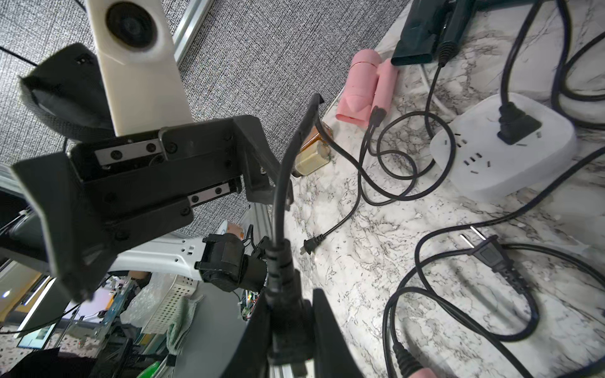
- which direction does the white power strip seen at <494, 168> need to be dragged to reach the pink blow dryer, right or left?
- Left
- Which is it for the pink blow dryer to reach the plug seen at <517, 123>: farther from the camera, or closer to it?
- Closer
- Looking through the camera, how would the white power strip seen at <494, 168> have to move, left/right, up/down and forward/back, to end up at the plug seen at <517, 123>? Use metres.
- 0.012 m right / 0.039 m up / 0.011 m back
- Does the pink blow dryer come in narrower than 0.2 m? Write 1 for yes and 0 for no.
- 1
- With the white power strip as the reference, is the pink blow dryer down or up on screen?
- Up
